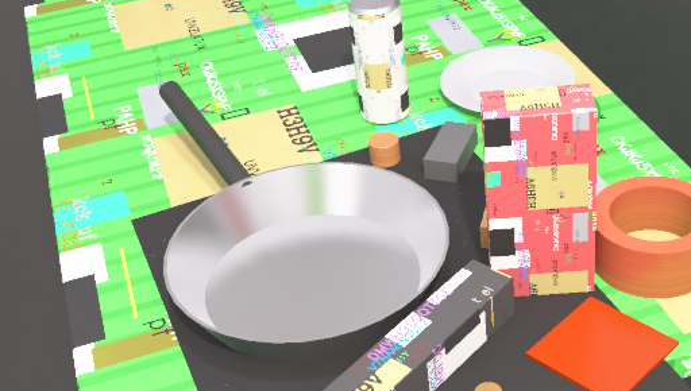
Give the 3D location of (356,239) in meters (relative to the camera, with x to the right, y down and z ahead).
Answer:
(0.010, 0.039, 1.011)

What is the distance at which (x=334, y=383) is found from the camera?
819 millimetres

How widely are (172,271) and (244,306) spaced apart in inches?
2.65

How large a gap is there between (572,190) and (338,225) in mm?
250

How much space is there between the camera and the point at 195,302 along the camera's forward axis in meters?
0.945

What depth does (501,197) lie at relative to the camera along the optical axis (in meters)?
0.869

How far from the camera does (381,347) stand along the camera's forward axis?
0.844 meters

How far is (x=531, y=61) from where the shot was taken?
1222 millimetres

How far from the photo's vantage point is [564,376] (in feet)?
2.780

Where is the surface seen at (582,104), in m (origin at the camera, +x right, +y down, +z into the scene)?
(0.177, -0.068, 0.828)

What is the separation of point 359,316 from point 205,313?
130 millimetres

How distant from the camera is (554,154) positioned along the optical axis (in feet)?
2.767

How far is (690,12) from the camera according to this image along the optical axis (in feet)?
5.002

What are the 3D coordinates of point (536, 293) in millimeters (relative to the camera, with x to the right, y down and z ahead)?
(158, 81, 925)

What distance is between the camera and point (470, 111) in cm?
117.2

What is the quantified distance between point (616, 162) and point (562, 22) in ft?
3.122
